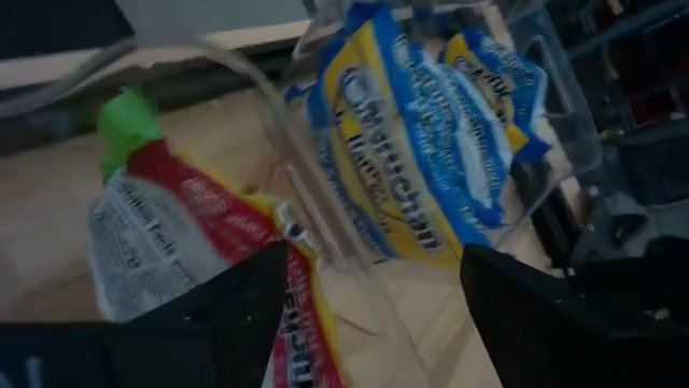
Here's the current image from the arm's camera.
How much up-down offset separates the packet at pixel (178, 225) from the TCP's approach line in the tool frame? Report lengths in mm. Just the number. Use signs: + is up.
12
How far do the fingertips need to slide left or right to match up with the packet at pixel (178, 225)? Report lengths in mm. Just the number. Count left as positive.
60
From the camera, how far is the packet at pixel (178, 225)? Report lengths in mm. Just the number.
103
